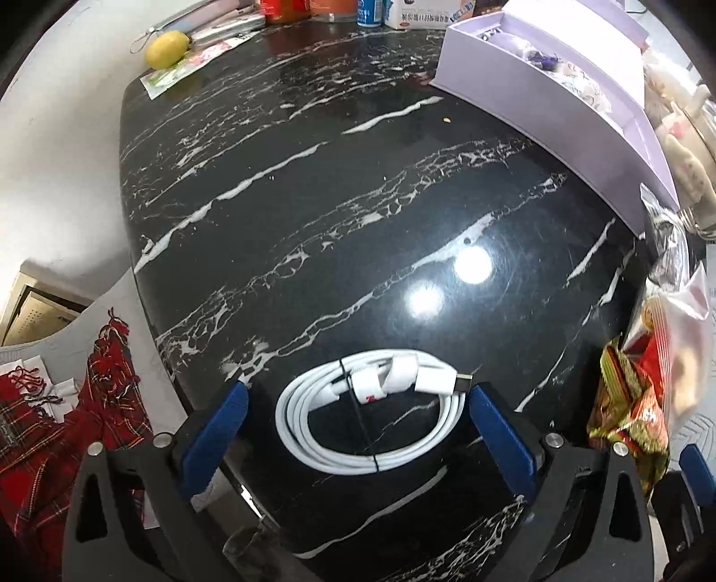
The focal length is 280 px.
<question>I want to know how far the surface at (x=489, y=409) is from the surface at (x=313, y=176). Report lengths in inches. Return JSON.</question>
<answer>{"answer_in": 5.5}</answer>
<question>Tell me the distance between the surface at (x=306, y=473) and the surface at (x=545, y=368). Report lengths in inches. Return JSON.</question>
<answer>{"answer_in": 5.0}</answer>
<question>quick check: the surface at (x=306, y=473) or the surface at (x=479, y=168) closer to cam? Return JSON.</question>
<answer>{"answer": "surface at (x=306, y=473)"}</answer>
